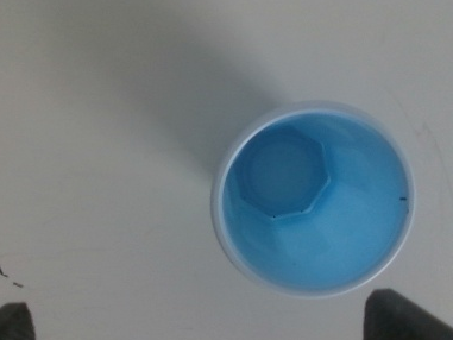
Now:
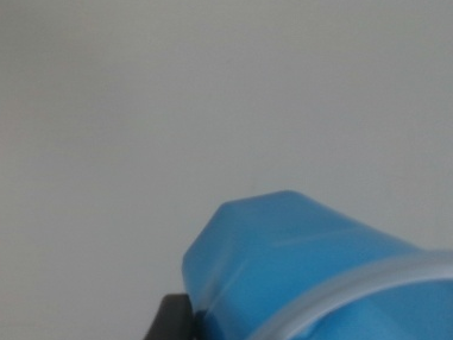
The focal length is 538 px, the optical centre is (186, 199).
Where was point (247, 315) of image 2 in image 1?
on the gripper
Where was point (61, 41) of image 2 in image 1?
out of view
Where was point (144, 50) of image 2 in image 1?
out of view
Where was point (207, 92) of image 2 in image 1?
out of view
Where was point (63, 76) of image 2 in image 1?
out of view
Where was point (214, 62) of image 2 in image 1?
out of view
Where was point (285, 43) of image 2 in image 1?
out of view
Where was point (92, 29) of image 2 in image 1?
out of view
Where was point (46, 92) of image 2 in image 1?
out of view
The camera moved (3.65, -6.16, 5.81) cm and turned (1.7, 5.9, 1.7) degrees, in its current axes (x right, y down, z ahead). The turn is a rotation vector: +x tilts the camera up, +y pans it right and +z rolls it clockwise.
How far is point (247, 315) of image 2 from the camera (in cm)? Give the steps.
Match in image 1: it moves with the camera, so can't triangulate
Depth by eye ≈ 10.4 cm
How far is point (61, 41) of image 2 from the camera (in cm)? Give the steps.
Match in image 1: out of view, so can't triangulate
Depth by eye ≈ 19.9 cm
